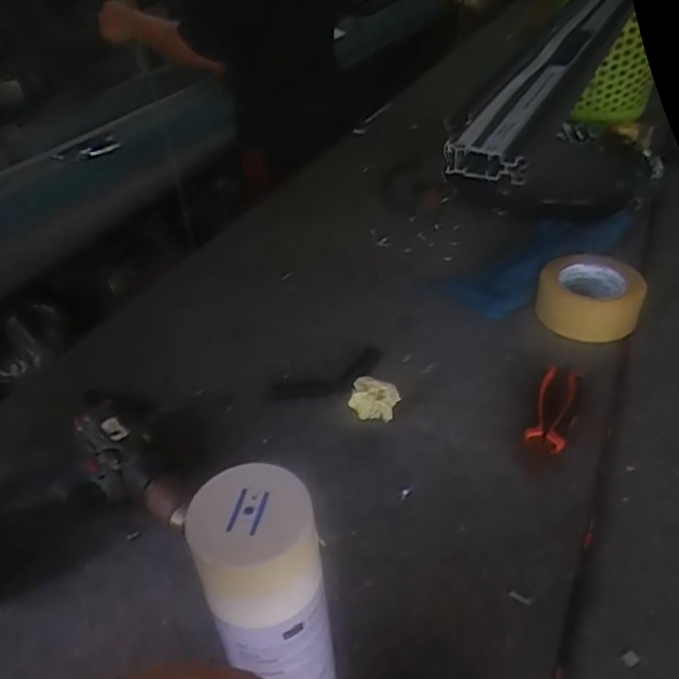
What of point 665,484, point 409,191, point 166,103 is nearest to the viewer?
point 665,484

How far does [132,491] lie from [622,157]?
3.103ft

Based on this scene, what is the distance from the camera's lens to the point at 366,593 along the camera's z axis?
46.9 cm

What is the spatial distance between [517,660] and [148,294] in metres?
0.628

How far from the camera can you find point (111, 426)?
1.772 feet

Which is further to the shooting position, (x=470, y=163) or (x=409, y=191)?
(x=409, y=191)

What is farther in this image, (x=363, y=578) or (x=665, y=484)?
(x=665, y=484)

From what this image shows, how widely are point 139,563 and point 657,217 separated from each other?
812 millimetres

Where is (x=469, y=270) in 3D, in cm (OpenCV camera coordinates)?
(17.5, -9.3, 80.4)

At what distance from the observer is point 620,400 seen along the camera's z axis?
0.606 m

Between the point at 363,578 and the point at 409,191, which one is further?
the point at 409,191

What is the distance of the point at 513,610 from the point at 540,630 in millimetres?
23

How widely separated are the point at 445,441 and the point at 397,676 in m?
0.219

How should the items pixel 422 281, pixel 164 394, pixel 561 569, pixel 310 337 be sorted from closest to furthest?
pixel 561 569
pixel 164 394
pixel 310 337
pixel 422 281

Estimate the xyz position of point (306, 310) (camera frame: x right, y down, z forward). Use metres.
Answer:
(-0.044, -0.039, 0.787)

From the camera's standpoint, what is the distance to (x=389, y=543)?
1.629ft

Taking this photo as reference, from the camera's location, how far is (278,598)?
0.967 feet

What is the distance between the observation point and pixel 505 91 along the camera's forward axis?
584mm

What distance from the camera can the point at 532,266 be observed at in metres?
0.768

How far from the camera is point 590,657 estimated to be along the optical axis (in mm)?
421

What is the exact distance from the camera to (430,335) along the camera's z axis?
707 millimetres

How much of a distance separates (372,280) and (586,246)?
11.48 inches

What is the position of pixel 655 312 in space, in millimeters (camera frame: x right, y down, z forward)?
(378, -33, 715)
